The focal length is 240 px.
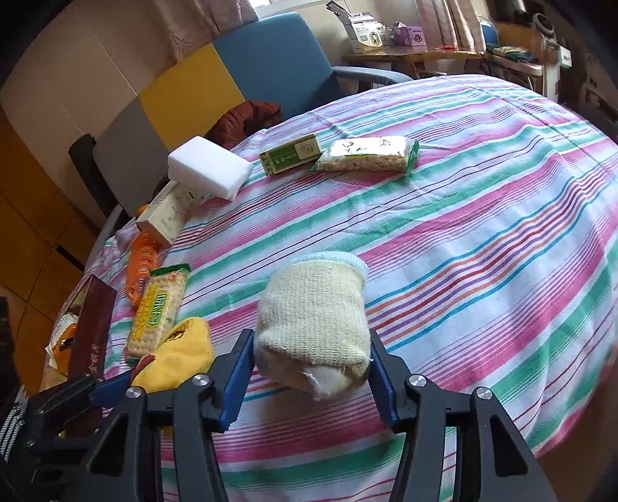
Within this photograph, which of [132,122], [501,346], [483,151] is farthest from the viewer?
[132,122]

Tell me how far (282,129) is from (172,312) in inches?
13.76

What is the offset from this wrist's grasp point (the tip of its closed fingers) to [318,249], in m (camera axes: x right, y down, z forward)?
(0.007, -0.052, 0.048)

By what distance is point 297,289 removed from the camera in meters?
0.12

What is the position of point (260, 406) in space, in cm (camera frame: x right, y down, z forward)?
(-2.8, 8.0, 12.2)

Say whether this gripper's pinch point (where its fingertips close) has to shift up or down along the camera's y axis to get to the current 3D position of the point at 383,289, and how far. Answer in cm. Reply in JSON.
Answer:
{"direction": "up", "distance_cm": 2.5}

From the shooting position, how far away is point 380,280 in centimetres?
14.3

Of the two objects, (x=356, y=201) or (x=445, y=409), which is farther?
(x=356, y=201)

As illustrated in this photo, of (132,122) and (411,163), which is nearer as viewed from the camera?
(411,163)

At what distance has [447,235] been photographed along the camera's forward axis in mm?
141

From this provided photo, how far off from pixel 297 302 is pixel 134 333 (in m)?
0.17

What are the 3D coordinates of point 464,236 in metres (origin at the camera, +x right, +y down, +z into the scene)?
(0.107, -0.024, 0.136)

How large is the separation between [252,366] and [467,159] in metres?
0.25

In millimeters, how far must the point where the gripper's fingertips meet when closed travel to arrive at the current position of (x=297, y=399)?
37

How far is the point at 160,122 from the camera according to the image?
2.216 feet

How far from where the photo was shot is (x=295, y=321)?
10.1cm

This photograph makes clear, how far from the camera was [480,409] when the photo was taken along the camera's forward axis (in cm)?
5.6

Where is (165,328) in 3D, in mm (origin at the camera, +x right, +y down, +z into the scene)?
(-121, 49, 171)

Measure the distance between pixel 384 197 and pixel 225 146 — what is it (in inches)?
20.79

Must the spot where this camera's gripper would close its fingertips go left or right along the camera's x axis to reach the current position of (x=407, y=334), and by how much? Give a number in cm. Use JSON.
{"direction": "right", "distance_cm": 5.2}

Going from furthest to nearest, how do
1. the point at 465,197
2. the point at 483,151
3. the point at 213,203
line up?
1. the point at 213,203
2. the point at 483,151
3. the point at 465,197

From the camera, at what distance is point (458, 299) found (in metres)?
0.12

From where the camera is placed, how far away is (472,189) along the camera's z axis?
15.4 cm

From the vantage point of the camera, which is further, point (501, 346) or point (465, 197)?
point (465, 197)

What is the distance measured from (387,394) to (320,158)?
233mm

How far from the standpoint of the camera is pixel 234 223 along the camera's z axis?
0.24m

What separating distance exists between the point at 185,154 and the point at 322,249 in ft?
0.67
